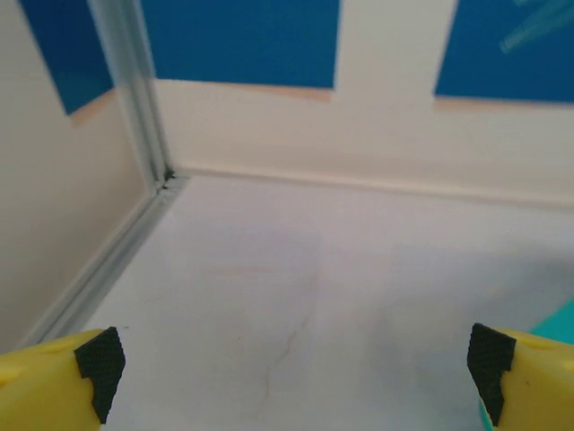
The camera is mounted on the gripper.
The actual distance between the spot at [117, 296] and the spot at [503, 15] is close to 50.3 cm.
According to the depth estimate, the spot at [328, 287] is 36.0 cm from the camera.
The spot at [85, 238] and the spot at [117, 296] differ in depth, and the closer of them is the spot at [117, 296].
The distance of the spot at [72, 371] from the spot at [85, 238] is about 39.9 cm.
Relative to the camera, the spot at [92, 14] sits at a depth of 39.8 cm.
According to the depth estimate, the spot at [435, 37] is 40.1 cm from the camera.
